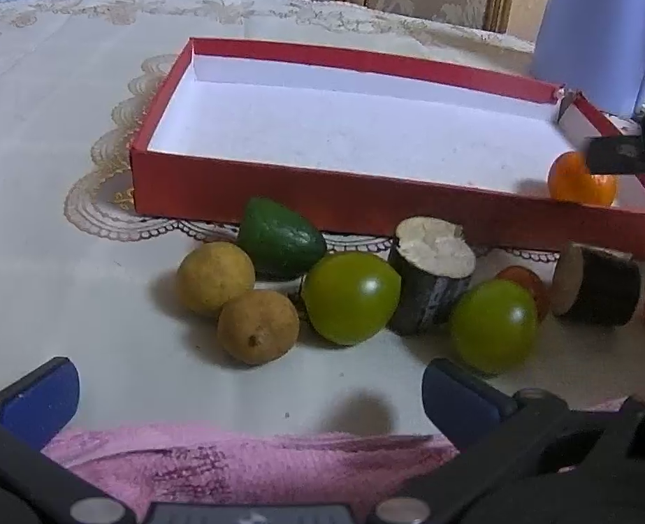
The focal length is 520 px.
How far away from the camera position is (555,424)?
0.086 metres

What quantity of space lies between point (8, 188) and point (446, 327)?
0.719 ft

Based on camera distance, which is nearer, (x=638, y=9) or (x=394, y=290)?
(x=394, y=290)

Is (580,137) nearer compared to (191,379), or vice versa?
(191,379)

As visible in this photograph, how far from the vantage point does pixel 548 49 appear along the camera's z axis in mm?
512

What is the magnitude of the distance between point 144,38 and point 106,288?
353mm

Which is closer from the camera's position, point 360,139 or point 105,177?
point 105,177

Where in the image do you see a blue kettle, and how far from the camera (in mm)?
(615,4), 430 mm

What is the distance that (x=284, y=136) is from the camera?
306mm

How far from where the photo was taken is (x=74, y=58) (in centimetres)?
38.9

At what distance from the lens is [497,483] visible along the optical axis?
0.072 meters

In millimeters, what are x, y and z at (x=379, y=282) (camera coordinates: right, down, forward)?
(19, 7, 177)

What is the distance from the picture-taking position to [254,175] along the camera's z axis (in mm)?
214

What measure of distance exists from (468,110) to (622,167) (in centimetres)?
21.2

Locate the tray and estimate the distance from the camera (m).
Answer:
(336, 207), 0.226 m

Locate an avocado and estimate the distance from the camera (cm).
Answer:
[280, 238], 19.6 cm

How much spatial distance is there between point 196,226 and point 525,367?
0.152m

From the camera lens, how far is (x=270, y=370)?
6.73 inches

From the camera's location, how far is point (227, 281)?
175mm

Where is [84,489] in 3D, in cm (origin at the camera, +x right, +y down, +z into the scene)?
(-3.2, 3.3, 6.3)
